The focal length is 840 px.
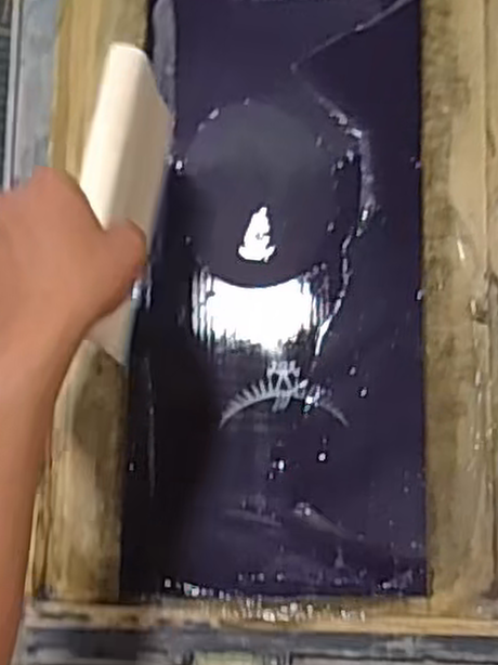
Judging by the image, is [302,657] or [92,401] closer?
[302,657]

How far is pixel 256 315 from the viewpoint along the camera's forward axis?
63.7 cm

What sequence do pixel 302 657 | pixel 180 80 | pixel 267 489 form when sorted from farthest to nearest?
1. pixel 180 80
2. pixel 267 489
3. pixel 302 657

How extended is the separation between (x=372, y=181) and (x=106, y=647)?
39.2cm

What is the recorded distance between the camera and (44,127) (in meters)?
0.677

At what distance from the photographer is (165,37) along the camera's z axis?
2.306ft

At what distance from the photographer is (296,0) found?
2.286ft

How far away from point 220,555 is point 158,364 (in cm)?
15.1

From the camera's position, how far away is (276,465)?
608 millimetres

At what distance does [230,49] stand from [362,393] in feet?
0.941

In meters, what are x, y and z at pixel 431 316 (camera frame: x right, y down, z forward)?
(0.134, -0.009, 0.618)

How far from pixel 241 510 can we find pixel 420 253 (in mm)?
231

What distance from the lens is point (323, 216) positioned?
2.130ft

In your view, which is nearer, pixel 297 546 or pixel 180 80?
pixel 297 546

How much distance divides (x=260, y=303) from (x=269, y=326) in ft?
0.062

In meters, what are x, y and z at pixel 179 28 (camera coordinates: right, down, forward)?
(-0.053, -0.230, 0.702)

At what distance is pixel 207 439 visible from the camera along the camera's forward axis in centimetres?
62.3

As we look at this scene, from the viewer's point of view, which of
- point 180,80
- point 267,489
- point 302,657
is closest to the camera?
point 302,657

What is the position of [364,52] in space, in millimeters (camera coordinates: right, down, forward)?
(89, -207, 679)

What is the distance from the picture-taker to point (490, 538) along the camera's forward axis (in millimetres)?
572

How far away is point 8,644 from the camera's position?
0.375m

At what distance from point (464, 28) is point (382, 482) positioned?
13.67 inches
